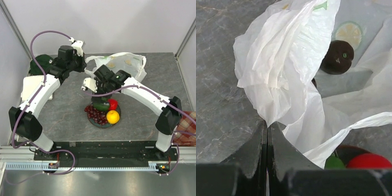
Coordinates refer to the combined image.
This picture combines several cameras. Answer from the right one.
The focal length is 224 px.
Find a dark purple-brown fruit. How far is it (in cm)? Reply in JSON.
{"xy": [338, 57], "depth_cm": 39.6}
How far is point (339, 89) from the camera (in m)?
0.441
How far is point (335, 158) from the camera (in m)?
0.359
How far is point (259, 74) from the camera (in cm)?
15.1
